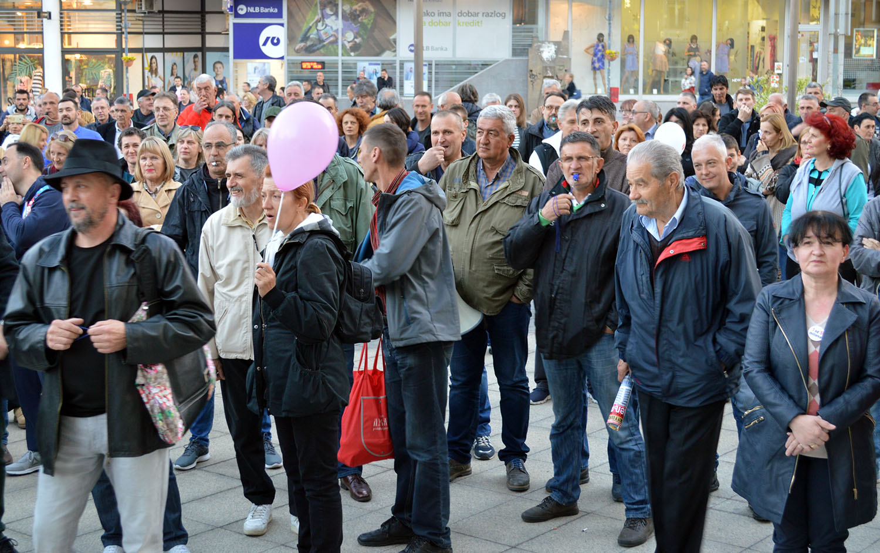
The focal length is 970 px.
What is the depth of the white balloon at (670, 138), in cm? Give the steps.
Opposite edges: (657, 129), (685, 146)
Actual size ~ 25.8 cm
Size in pixels = sqrt((685 - 657)**2 + (146 - 129)**2) = 33 px
Distance = focal length * actual size / size in pixels = 970 * 25.8 / 33 = 758.4 cm
